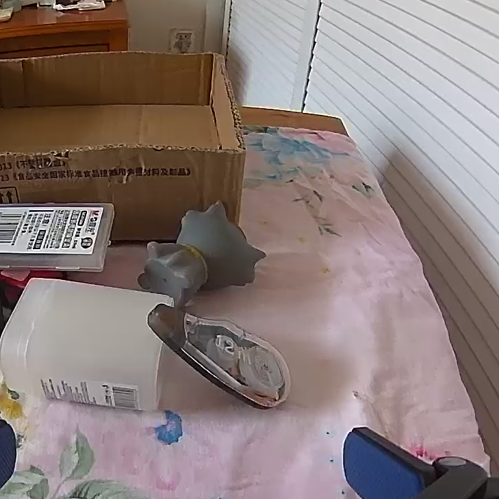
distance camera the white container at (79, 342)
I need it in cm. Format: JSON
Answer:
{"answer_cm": 25.0}
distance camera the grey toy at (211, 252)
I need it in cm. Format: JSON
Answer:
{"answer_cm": 31.2}
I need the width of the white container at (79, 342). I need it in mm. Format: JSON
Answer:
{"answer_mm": 84}
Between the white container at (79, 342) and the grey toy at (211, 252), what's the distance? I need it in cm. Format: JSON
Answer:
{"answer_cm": 10.6}
